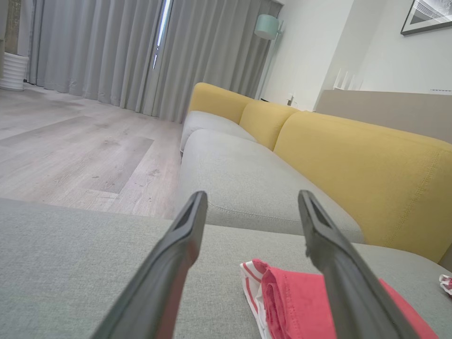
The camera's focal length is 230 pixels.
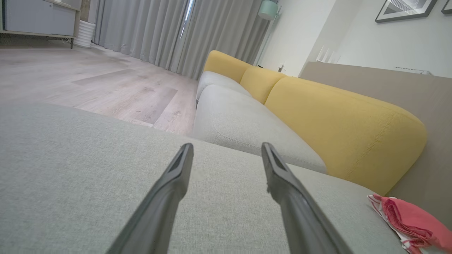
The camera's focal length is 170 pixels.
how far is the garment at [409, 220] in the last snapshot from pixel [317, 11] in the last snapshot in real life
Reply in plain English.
The Euclidean distance from pixel [317, 11] in the last snapshot to the garment at [409, 220] in the last snapshot measures 2.18 m.
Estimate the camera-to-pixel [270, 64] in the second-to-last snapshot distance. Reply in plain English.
From the lens, pixel [270, 64] in the second-to-last snapshot is about 3.16 m away.
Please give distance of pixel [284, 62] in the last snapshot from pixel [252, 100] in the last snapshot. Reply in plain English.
The real-world distance between pixel [284, 62] in the last snapshot and pixel [252, 100] in the last snapshot is approximately 1.21 m.
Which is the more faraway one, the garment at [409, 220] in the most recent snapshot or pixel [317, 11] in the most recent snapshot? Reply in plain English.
Between the garment at [409, 220] in the most recent snapshot and pixel [317, 11] in the most recent snapshot, the greater distance from the camera belongs to pixel [317, 11] in the most recent snapshot.
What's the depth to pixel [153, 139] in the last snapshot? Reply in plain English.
Along the camera's viewing axis, pixel [153, 139] in the last snapshot is 0.34 m out.
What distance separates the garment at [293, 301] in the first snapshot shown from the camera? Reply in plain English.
The camera is separated from the garment at [293, 301] in the first snapshot shown by 0.20 m.
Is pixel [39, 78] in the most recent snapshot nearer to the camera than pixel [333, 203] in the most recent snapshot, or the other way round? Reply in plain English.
Between pixel [333, 203] in the most recent snapshot and pixel [39, 78] in the most recent snapshot, the one closer to the camera is pixel [333, 203] in the most recent snapshot.
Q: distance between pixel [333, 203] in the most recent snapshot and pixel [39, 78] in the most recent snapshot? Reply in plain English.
Measured in 3D, the distance from pixel [333, 203] in the most recent snapshot to pixel [39, 78] in the most recent snapshot is 1.79 m.
